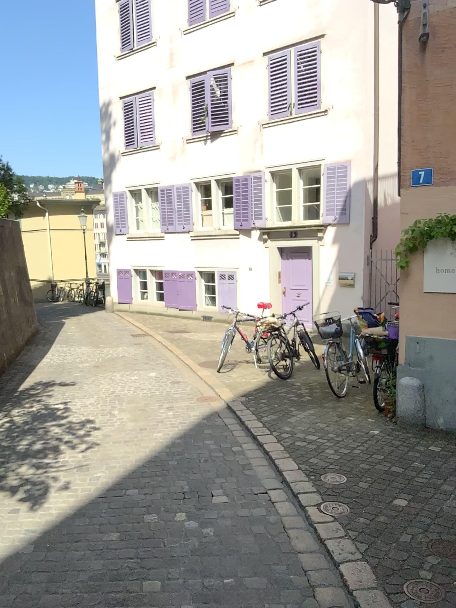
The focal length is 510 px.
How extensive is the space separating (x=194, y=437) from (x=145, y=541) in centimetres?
185

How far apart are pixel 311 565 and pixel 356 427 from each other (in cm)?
238

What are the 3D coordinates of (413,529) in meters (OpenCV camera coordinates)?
(1.08, 1.33, 2.98)

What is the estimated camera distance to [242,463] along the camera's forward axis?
13.6 feet

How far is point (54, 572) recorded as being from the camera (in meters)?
2.64

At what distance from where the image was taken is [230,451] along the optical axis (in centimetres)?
443

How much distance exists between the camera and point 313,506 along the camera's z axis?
336 cm

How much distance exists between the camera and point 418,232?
4.77 metres

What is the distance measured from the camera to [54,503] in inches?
135

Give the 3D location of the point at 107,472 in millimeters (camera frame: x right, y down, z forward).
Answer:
(-953, 1330, 3967)

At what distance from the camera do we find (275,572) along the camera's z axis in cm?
267

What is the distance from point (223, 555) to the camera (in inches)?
111

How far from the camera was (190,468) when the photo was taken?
4070 millimetres

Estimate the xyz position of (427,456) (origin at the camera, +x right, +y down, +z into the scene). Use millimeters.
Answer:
(1640, 1271, 4199)
